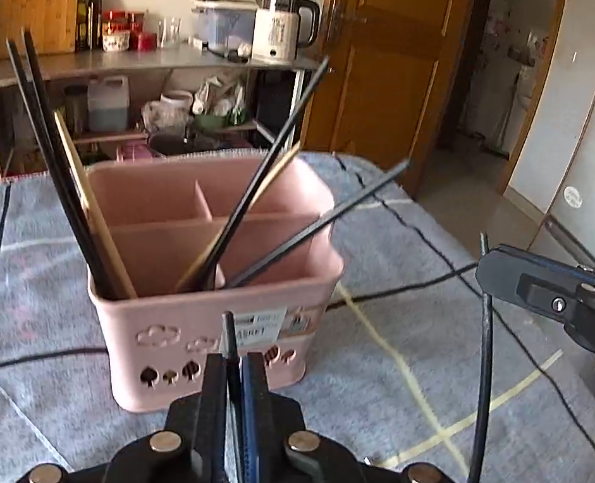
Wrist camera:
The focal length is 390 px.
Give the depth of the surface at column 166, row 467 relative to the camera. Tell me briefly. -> I'd say 0.2 feet.
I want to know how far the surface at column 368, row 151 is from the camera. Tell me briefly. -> Estimated at 5.7 feet.
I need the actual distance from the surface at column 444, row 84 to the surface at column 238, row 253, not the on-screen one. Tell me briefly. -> 6.0 feet
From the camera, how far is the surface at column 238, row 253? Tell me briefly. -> 0.8 feet or so.
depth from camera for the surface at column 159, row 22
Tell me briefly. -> Estimated at 4.2 feet.
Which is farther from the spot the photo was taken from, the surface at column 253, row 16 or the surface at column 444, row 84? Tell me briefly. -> The surface at column 444, row 84 is more distant.
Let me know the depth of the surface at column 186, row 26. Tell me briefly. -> 4.4 feet.
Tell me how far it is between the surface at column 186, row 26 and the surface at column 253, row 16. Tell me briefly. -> I get 1.0 feet.
